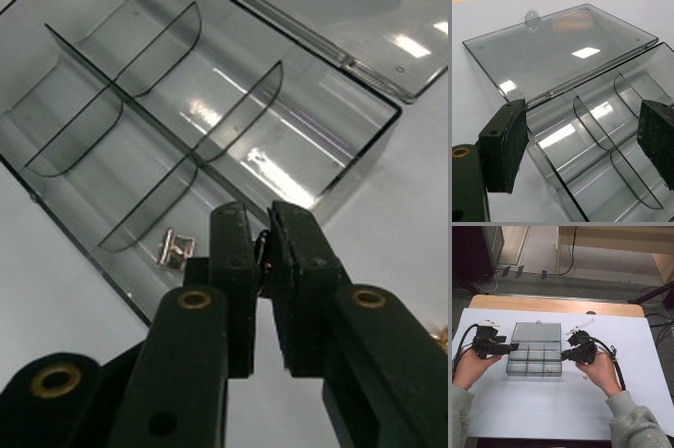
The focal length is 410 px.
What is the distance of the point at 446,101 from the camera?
0.192m

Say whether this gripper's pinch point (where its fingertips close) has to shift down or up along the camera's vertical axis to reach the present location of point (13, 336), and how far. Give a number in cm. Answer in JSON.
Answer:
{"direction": "down", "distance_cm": 5.0}

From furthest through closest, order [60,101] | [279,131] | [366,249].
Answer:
[60,101] → [279,131] → [366,249]

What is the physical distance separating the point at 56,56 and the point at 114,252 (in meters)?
0.129

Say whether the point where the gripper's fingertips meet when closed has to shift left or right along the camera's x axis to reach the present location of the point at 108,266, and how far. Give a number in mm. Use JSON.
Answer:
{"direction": "left", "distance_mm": 68}

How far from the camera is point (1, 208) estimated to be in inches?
8.86

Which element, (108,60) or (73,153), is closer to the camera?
(73,153)

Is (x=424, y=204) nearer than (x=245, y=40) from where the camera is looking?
Yes

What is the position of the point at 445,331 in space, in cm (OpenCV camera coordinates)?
(8.9, 4.3, 16.0)

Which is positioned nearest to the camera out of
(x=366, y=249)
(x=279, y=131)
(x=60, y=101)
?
(x=366, y=249)

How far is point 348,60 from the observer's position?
6.26 inches

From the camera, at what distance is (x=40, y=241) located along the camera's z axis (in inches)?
8.46

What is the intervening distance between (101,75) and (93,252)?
9.0cm

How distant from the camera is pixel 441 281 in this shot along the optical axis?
0.560 feet

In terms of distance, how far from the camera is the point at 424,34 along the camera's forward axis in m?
0.203

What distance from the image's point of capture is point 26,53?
22.4 centimetres

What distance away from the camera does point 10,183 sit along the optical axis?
0.749ft

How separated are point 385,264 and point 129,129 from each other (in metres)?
0.146

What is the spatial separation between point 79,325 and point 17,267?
4.8 cm

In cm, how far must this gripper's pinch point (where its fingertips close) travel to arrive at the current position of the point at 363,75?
8.9

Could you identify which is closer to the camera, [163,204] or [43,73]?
[163,204]

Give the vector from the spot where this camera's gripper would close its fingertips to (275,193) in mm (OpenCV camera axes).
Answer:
(13, -21, 82)

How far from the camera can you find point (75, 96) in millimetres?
231

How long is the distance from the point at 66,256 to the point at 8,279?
3.4 centimetres

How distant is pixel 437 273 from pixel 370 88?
0.083 metres

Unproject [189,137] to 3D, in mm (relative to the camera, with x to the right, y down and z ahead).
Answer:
(-18, -45, 211)

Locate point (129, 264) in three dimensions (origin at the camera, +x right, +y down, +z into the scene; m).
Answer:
(-0.046, 0.020, 0.199)
